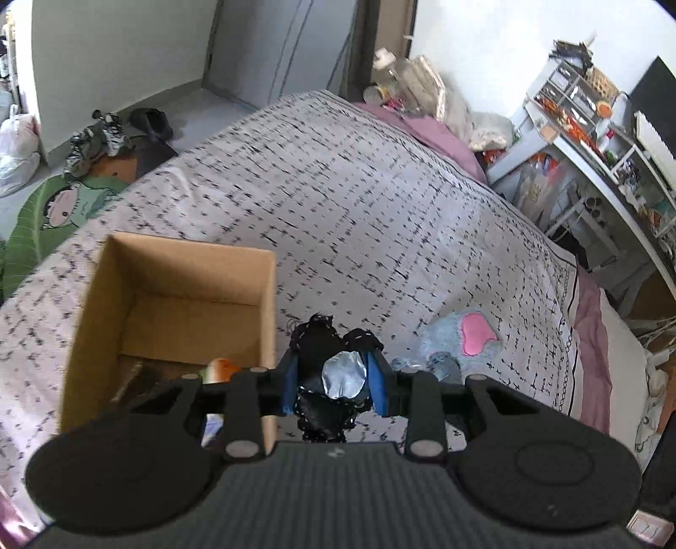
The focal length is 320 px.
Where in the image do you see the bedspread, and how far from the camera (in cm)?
(380,203), 49.7 cm

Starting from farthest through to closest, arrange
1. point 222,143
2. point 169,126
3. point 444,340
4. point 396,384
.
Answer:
point 169,126
point 222,143
point 444,340
point 396,384

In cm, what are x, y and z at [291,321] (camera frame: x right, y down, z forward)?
(-4.7, 4.3, 33.8)

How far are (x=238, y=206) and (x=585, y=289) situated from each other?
2.540 ft

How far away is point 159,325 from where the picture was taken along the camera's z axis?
0.277 meters

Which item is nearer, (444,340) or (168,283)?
(168,283)

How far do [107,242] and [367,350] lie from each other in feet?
0.761

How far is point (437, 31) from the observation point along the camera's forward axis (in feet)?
2.632

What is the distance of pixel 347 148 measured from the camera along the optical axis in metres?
0.541

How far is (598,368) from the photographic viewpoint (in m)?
0.448

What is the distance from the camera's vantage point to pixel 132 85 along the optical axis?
96.1cm

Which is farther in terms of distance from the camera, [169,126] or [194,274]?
[169,126]

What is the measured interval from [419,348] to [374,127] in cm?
48.0

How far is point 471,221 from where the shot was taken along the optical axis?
0.545 metres

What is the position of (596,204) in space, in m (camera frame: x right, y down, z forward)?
(0.907, -0.270, 0.785)

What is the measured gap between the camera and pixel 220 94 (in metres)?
1.360

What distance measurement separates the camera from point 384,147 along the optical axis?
1.914 ft

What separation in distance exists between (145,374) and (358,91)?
2.763 feet

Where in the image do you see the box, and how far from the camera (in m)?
(169, 292), 0.287 m
